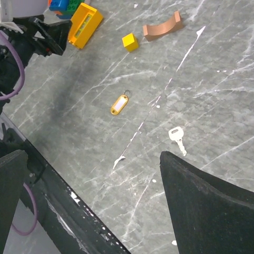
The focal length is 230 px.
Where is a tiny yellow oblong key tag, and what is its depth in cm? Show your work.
Pixel: (119, 104)
Edge pixels: (112, 114), (126, 95)
Apparent size = sqrt((126 - 112)^2 + (114 - 95)^2) = 24 px
Real size: about 5.2 cm
Depth = focal length * real size / apparent size = 230 * 5.2 / 24 = 49.8 cm
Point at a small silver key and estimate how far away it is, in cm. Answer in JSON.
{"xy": [176, 137], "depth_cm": 42.1}
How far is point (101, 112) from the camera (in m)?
0.524
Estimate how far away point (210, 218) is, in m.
0.080
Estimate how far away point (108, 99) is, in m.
0.521
